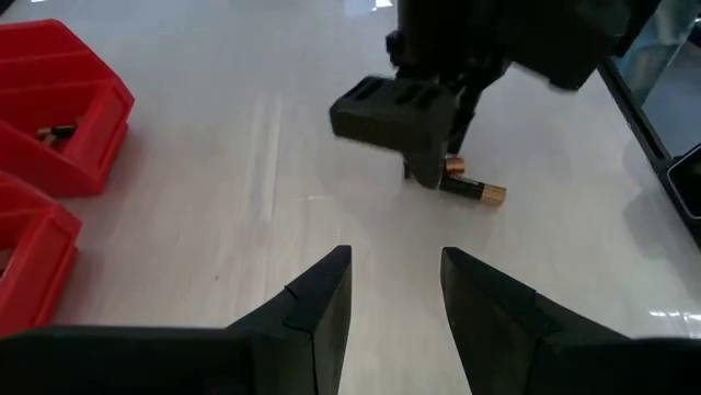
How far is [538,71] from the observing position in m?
0.189

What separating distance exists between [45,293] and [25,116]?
0.665 feet

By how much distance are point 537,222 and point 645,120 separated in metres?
0.155

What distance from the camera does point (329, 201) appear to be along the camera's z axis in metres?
0.282

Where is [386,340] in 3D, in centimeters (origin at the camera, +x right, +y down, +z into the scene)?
(2.0, 8.7, 22.3)

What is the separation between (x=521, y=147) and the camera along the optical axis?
299 millimetres

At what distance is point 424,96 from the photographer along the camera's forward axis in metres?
0.162

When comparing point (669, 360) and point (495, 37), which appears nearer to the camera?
point (669, 360)

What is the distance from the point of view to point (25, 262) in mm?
212

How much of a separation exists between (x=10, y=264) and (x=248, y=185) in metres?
0.154

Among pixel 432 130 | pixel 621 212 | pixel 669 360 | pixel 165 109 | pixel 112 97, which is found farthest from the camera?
pixel 165 109

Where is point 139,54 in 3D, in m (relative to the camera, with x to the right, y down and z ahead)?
(-0.248, -0.170, 0.406)

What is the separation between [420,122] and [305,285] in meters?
0.099

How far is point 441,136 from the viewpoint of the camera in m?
0.166

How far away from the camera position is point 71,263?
9.73 inches

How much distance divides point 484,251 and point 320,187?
0.442ft

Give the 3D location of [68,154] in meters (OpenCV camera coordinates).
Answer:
(-0.208, -0.035, 0.255)

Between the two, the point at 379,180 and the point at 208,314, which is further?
the point at 379,180

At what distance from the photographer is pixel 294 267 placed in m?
0.253

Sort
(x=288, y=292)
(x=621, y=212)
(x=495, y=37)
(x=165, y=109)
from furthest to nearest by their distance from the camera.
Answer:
1. (x=165, y=109)
2. (x=621, y=212)
3. (x=495, y=37)
4. (x=288, y=292)

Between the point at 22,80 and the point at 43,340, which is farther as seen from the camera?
the point at 22,80

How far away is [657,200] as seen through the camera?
10.42 inches

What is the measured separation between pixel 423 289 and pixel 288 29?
1.111 feet
